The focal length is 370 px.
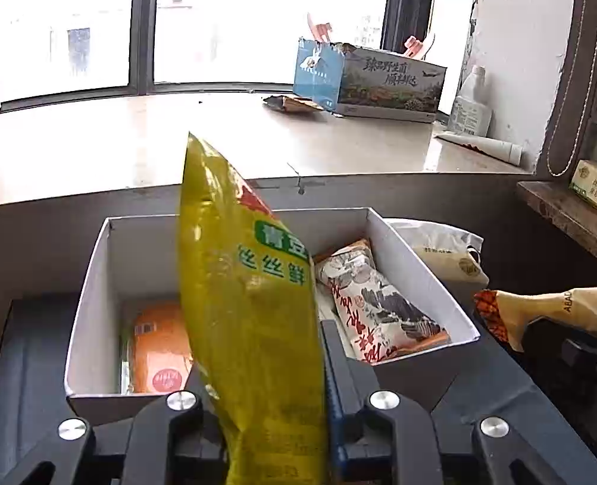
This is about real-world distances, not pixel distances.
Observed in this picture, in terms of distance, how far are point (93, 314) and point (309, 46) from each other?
2.575ft

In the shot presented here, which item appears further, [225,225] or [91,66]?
[91,66]

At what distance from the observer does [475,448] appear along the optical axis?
0.214 feet

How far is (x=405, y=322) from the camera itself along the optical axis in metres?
0.30

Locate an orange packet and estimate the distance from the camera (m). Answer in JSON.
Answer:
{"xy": [158, 348], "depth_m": 0.308}

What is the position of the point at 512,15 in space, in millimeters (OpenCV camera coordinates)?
(488, -504, 600)

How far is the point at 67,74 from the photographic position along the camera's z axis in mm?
704

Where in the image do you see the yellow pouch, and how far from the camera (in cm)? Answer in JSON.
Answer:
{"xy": [256, 359], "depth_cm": 8.3}

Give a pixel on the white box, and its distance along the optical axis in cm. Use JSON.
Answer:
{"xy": [84, 300], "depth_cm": 23.1}

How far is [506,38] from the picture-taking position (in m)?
0.64

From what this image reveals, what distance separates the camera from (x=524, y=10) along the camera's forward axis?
0.57 metres

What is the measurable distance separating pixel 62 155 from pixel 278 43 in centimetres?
68.1

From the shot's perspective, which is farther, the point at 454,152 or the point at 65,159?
the point at 454,152

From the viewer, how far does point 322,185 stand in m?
0.46

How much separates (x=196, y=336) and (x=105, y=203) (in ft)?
1.12

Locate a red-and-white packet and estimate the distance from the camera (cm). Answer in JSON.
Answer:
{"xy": [379, 306], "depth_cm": 31.7}

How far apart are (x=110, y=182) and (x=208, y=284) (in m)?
0.35

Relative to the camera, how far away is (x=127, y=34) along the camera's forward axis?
0.71m

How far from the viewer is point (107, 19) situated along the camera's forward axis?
672mm

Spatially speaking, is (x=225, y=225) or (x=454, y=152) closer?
(x=225, y=225)

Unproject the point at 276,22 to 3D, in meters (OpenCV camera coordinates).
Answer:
(-0.054, -0.587, 0.851)
